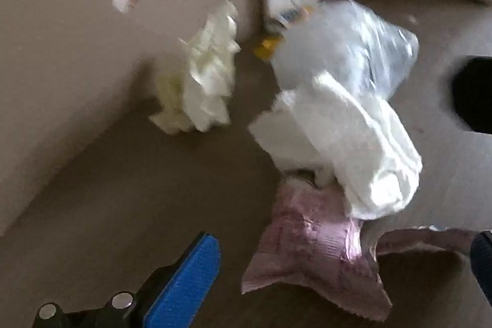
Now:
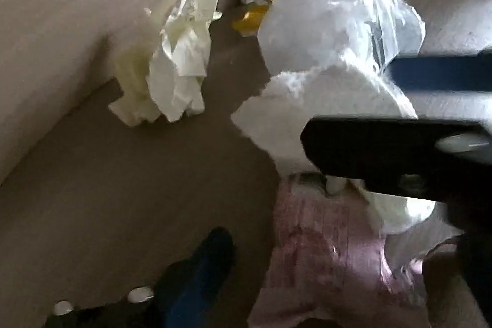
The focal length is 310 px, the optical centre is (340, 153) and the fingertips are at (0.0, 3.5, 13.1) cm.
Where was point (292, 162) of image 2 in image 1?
[289, 161]
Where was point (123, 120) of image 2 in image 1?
[163, 129]
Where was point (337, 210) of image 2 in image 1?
[319, 198]
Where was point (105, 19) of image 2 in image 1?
[145, 47]
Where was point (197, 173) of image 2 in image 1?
[221, 172]
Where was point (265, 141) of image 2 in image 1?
[268, 145]
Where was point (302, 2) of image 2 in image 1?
[305, 32]
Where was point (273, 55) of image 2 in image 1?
[284, 77]
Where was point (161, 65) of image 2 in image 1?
[191, 87]
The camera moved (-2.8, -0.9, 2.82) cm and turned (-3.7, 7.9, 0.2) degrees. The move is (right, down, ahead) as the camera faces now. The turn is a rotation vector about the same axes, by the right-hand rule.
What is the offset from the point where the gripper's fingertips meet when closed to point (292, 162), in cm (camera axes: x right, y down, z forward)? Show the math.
In image 1: (289, 161)
Lens distortion: small
Corrected for the turn = (289, 161) rotated by (3.7, -7.9, -0.2) degrees = (244, 141)
Shift in x = 244 - 292 = -48 px
Pixels from centre = 244 - 340 = -96 px
Depth = (focal length * move right - pixels from centre * move ahead) / shift = (310 * (-2.8) - (-96) * 2.82) / (-48) = (-868 - (-270.72)) / (-48) = -597.28 / (-48) = 12.4 cm
Right of the camera = (x - centre x) * depth / focal length = (292 - 340) * 12.4 / 310 = -1.9 cm
Down from the camera = (y - centre y) * depth / focal length = (162 - 153) * 12.4 / 310 = 0.4 cm
Offset = (right, down, depth) - fingertips = (-1.9, 0.4, 12.4) - (0.0, 3.5, 13.1) = (-1.9, -3.1, -0.7) cm
If I closed now, would that point be between the fingertips? no
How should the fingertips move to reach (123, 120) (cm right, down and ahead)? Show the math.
In image 1: (163, 129)
Lens distortion: too large to triangulate
Depth: about 13.3 cm
Right of the camera: about -11.4 cm
Down from the camera: about -1.7 cm
Offset = (right, down, depth) - fingertips = (-11.4, -1.7, 13.3) - (0.0, 3.5, 13.1) = (-11.4, -5.2, 0.2) cm
If I closed now, would that point be between the fingertips? no
